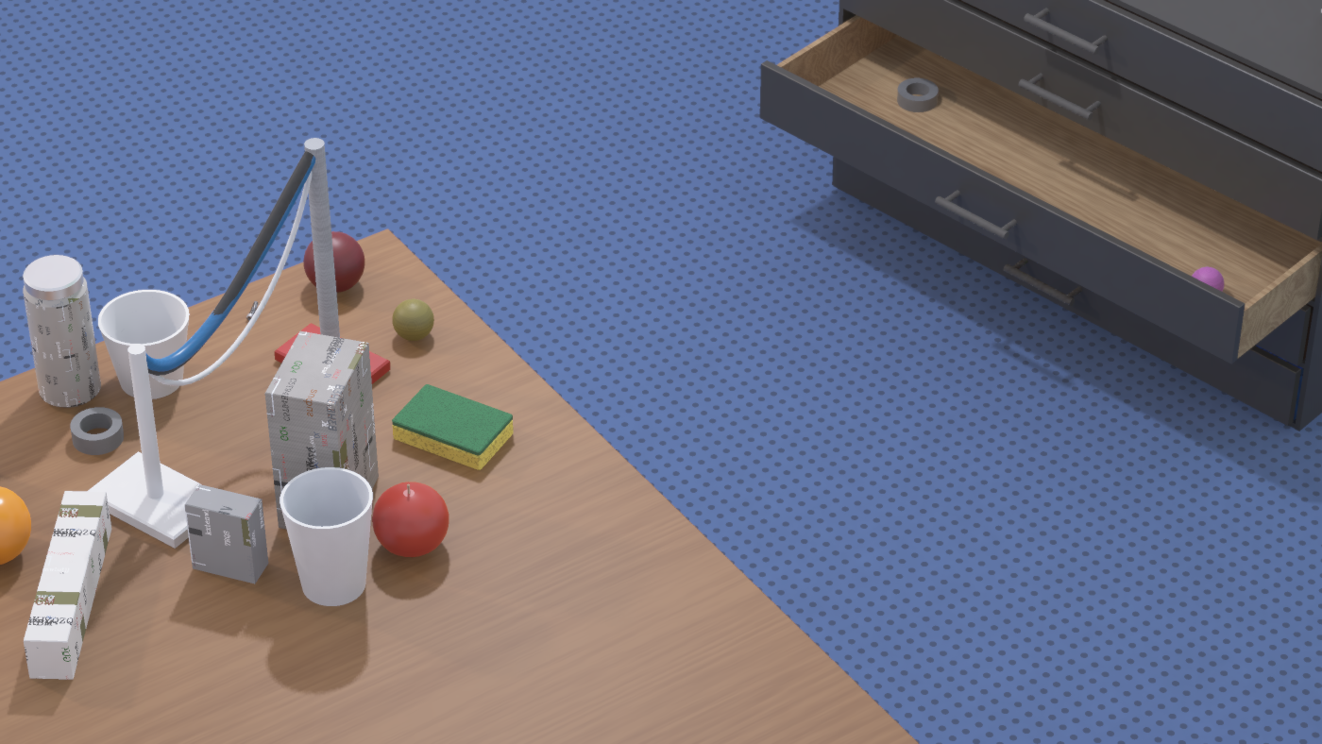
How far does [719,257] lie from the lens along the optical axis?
4569mm

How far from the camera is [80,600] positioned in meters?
3.015

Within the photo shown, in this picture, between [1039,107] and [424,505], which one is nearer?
[424,505]

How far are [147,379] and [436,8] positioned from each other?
2.068m

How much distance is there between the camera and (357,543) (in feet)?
9.911

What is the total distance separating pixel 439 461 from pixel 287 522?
0.254 m

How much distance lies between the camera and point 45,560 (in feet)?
9.990

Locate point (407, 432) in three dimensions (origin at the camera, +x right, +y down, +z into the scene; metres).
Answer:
(-0.249, 0.060, 3.233)

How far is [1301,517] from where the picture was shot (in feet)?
13.613

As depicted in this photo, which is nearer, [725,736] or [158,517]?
[725,736]

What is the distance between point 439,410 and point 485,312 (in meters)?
1.233

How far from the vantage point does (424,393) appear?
10.716 feet

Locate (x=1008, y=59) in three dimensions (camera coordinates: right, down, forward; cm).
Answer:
(45.4, -40.9, 431.0)

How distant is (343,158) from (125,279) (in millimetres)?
398

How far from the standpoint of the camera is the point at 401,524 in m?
3.074

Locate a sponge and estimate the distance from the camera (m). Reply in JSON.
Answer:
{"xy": [452, 427], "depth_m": 3.226}

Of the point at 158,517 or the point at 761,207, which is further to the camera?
the point at 761,207

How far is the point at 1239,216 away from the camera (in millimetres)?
4285
